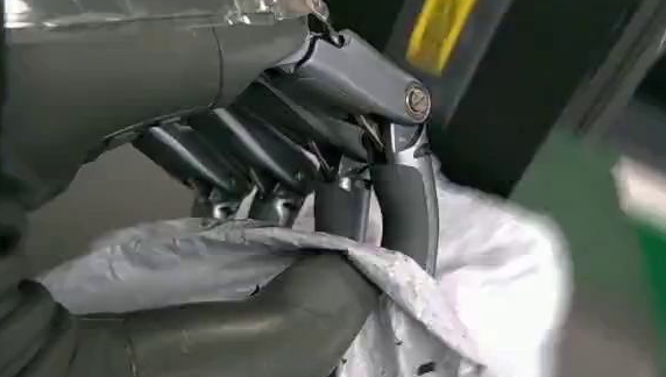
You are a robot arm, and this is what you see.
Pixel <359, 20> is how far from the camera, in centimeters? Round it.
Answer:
approx. 26 cm
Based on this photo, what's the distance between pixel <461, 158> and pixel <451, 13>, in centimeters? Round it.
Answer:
approx. 8 cm
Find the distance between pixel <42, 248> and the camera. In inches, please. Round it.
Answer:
approx. 10 in
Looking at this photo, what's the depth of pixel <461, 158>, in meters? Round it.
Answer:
approx. 0.28 m
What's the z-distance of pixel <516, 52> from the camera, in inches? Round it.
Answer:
approx. 9 in
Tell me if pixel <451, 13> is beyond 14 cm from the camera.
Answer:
yep
